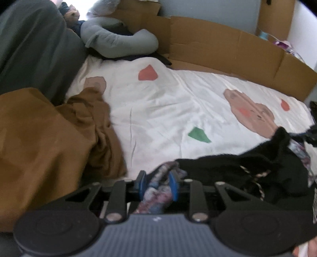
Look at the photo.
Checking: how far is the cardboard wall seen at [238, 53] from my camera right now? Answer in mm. about 448 mm
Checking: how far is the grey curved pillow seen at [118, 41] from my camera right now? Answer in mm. about 373 mm
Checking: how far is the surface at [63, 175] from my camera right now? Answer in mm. about 158 mm
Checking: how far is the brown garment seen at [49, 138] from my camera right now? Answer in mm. about 188 mm
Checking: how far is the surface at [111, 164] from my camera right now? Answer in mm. about 240 mm
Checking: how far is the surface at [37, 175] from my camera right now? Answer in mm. about 141 mm
